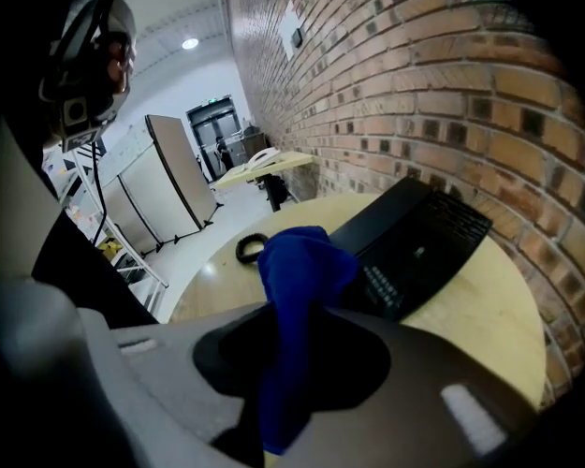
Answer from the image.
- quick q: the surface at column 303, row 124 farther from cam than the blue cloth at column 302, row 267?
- Yep.
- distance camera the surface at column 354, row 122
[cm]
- ~41.7cm.
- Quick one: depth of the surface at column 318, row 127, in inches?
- ~26.2in.
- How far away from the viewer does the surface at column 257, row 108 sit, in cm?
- ~223.9cm.
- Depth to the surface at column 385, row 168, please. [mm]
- ~385mm.
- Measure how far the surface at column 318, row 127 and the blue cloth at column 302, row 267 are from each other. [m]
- ~0.838m.
